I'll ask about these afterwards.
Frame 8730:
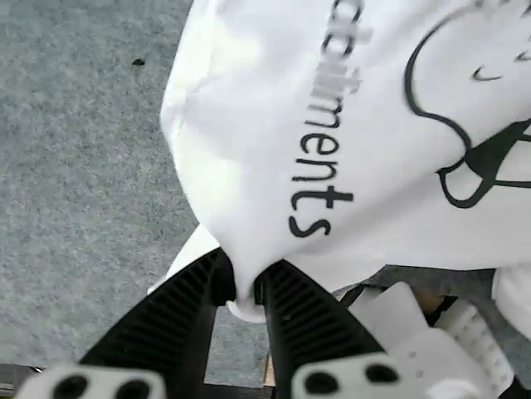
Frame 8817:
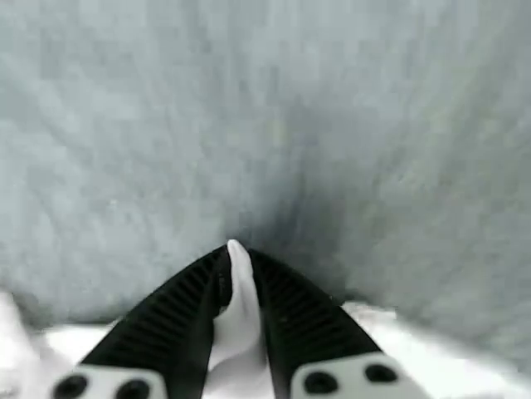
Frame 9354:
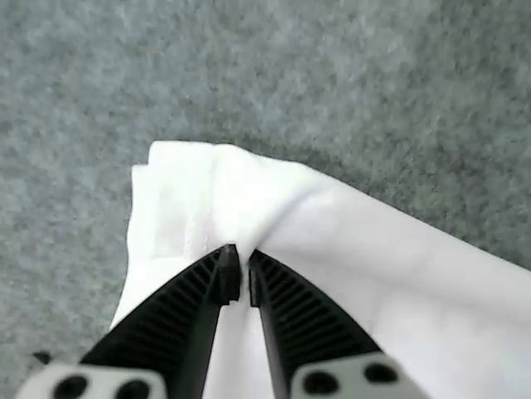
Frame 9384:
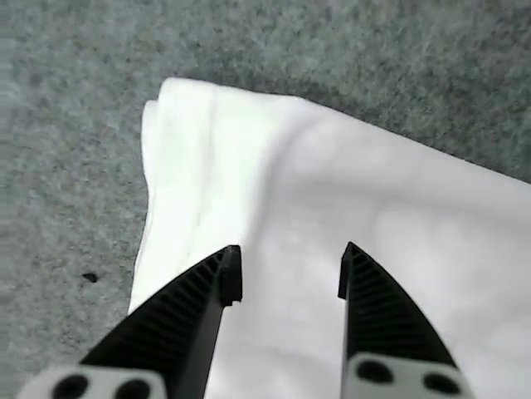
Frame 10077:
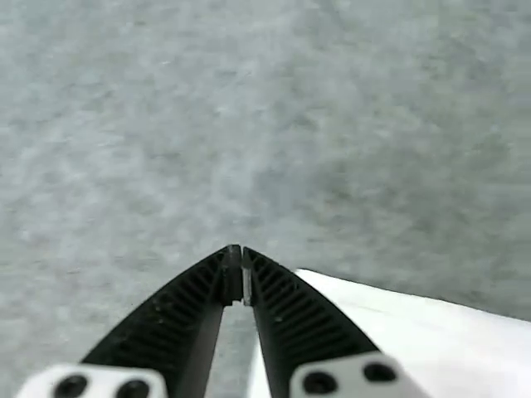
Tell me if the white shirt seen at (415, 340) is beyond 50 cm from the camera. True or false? False
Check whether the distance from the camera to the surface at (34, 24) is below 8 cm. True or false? False
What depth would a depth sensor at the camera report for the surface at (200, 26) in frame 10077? It's roughly 18.4 cm from the lens.
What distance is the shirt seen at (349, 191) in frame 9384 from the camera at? Its depth is about 14.9 cm.
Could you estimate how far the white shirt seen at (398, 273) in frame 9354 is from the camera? Around 13.1 cm.
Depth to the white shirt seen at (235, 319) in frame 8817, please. The white shirt seen at (235, 319) in frame 8817 sits about 11.6 cm away.
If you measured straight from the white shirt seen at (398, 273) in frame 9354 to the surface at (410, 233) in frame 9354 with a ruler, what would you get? roughly 1.5 cm
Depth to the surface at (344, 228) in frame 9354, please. Close to 12.6 cm.
